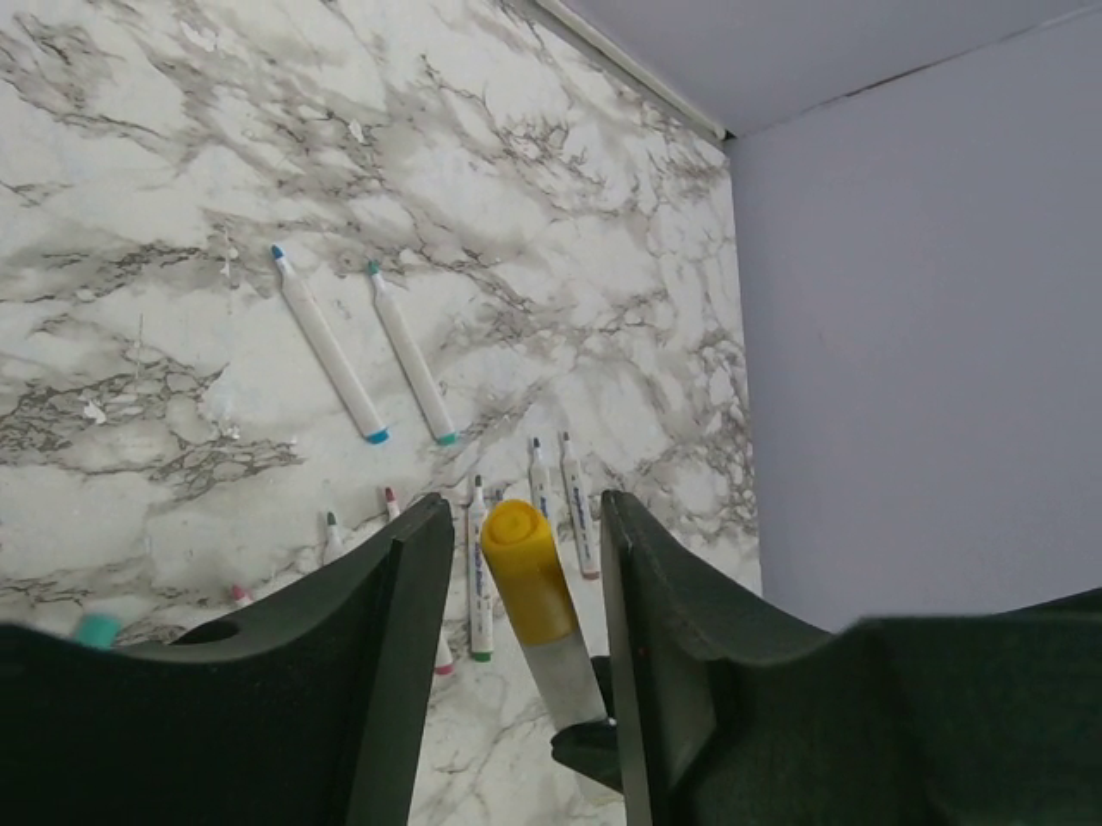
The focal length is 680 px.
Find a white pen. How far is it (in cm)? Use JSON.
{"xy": [300, 300], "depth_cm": 33.2}
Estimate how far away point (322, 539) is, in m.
0.339
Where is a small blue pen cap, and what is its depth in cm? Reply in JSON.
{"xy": [97, 628], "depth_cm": 25.5}
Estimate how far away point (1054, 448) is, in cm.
62.3
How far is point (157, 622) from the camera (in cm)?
27.7
